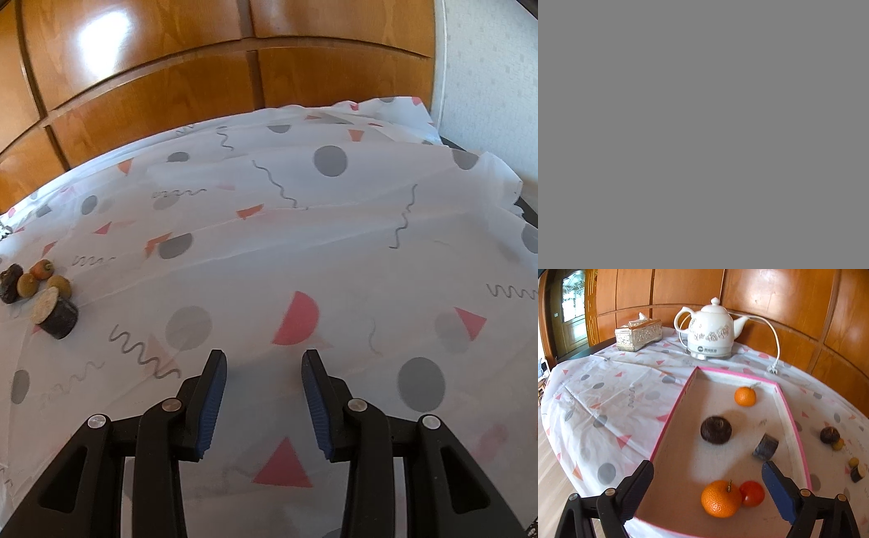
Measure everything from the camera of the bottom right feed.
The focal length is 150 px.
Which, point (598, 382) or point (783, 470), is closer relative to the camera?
point (783, 470)

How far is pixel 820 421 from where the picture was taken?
273 millimetres

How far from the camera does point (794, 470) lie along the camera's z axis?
0.160 meters

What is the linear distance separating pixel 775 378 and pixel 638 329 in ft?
1.538

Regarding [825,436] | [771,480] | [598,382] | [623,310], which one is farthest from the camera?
[623,310]

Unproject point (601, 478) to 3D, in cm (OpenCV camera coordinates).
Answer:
(-13.3, 9.1, 13.4)

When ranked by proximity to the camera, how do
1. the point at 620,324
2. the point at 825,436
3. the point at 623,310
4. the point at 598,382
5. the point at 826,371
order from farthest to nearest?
the point at 620,324
the point at 623,310
the point at 826,371
the point at 598,382
the point at 825,436

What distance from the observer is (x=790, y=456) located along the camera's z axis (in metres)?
0.180

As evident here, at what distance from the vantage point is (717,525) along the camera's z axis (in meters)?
0.109

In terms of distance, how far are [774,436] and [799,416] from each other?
110 mm

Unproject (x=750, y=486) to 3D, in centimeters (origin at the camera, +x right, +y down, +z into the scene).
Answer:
(4.8, 8.4, 12.6)

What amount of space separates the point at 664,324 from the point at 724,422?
64.3 centimetres

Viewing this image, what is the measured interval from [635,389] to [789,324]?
50.1cm

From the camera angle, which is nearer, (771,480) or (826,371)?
(771,480)

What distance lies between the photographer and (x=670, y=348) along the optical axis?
48.4 centimetres

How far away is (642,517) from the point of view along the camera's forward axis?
0.106m

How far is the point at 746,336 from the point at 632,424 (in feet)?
1.558

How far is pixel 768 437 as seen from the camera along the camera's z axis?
170 millimetres

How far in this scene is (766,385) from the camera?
1.005 ft

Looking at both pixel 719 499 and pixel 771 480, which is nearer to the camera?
pixel 771 480

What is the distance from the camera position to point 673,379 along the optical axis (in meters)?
0.314

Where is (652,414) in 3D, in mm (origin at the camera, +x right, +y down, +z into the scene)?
(-83, 17, 230)

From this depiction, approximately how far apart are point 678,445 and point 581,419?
19.5 cm
